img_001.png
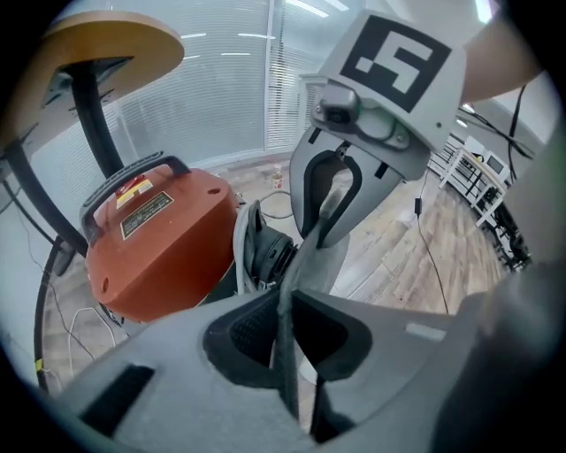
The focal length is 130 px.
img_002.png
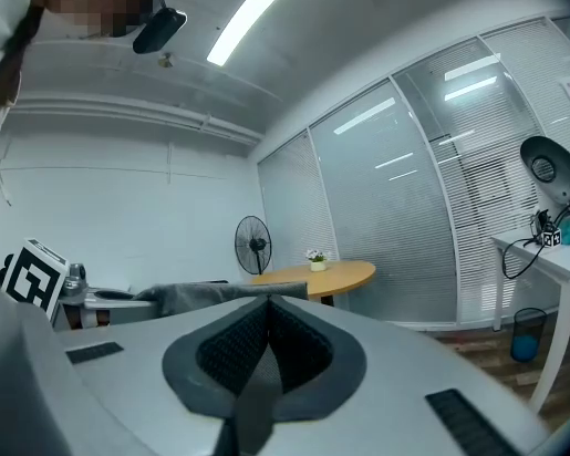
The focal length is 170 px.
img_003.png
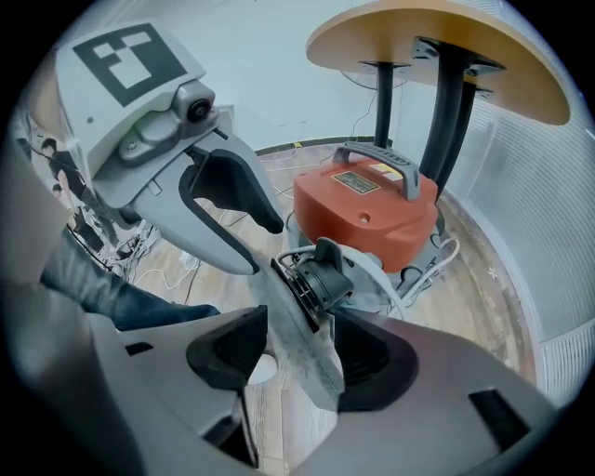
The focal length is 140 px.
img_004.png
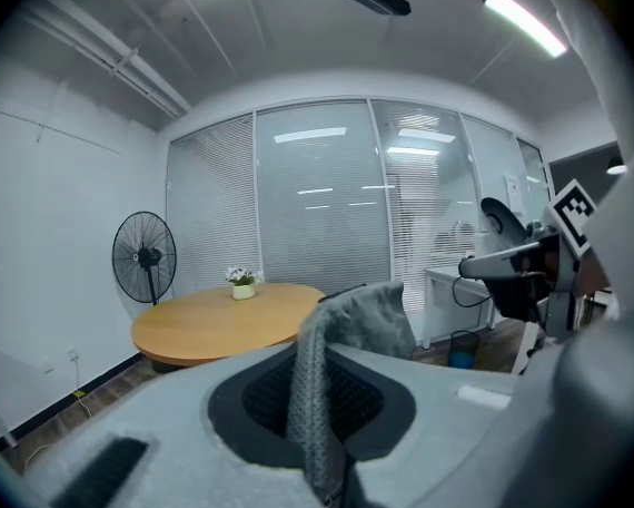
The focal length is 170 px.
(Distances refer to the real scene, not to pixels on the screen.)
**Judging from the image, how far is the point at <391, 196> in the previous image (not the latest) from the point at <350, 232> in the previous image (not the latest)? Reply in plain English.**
About 7.9cm apart.

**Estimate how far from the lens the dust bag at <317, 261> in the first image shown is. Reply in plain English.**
Its depth is about 14.1cm.

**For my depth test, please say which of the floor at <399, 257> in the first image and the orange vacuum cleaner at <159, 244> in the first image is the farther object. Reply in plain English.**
I'd go with the floor.

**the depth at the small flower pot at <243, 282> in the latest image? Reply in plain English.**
I'd say 86.4cm.

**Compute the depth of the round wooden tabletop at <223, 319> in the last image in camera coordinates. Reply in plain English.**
Looks like 58.6cm.

